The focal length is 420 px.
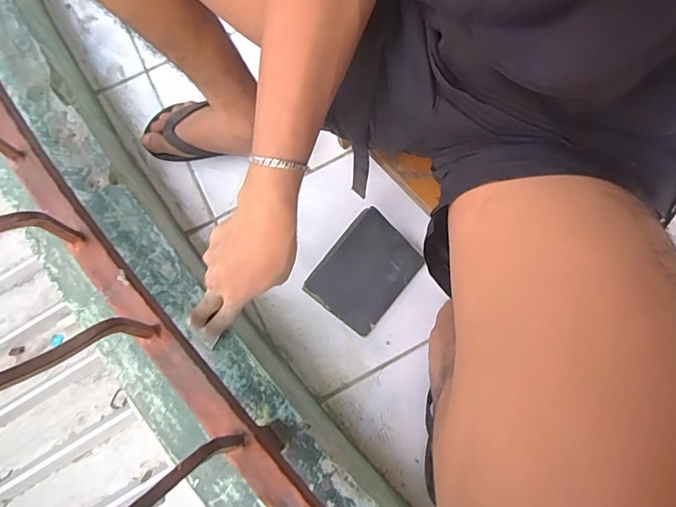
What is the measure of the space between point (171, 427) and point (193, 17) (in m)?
0.406

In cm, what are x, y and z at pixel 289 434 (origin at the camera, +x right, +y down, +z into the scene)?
(-4.7, 18.0, 42.7)

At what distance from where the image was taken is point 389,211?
0.600 meters

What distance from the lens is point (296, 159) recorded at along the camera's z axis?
13.15 inches

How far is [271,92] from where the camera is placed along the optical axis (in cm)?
31.7

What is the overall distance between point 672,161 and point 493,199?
0.135 meters

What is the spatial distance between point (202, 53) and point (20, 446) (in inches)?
68.24

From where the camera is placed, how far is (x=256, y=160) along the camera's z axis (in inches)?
13.37

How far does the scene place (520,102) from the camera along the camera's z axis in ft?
0.907

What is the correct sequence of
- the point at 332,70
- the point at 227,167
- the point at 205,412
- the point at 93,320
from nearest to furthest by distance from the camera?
1. the point at 332,70
2. the point at 205,412
3. the point at 93,320
4. the point at 227,167

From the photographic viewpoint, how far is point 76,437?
1575mm

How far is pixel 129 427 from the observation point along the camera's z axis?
5.117 ft

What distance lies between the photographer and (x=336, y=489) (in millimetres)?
408

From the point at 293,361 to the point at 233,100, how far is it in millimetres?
335

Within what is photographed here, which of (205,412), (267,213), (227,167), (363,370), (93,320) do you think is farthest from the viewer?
(227,167)

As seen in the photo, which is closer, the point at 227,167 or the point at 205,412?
the point at 205,412

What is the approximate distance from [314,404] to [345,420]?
0.044 metres

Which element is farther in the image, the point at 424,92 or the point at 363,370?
the point at 363,370

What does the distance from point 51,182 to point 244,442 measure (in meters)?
0.338

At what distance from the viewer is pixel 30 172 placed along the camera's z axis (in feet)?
1.561

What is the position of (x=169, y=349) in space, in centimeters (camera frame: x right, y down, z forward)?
(-15.2, 8.8, 40.1)

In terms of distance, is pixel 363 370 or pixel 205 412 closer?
pixel 205 412

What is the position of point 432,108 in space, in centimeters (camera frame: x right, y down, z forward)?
(7.3, -11.1, 32.1)
